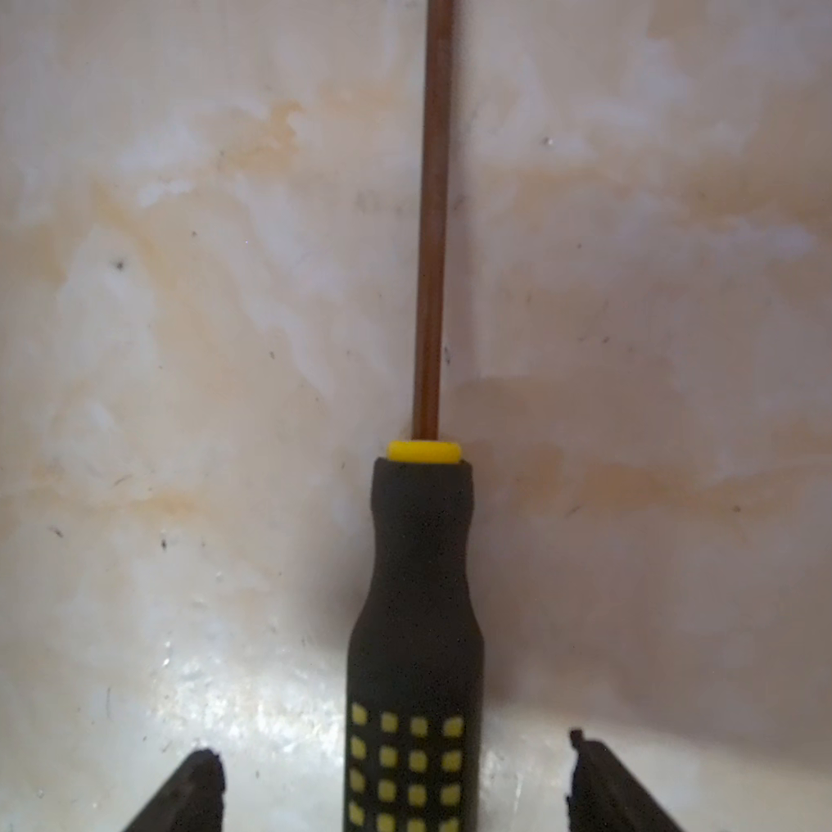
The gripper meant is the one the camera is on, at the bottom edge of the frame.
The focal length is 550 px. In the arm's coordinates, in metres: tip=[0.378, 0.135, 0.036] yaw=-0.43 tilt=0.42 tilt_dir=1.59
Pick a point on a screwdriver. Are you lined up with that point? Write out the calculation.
Screwdriver: pixel (413, 680)
Spot straight below the gripper: (384, 801)
Error right in the image ≈ 0.005 m
Error up in the image ≈ 0.020 m
Image right, in the arm's axes = (cos(yaw), sin(yaw)) = (cos(-0.43), sin(-0.43)) = (0.909, -0.417)
Image up, in the arm's axes = (-sin(yaw), cos(yaw)) = (0.417, 0.909)
Move = error right × image right + error up × image up = 0.005 × (0.909, -0.417) + 0.020 × (0.417, 0.909) = (0.013, 0.016) m
Goal = tip + move = (0.378, 0.135) + (0.013, 0.016) = (0.391, 0.151) m
Distance to move = √(0.013² + 0.016²) = 0.021 m
Lined up (within 0.02 m)? 0.021 ≥ 0.02, so no
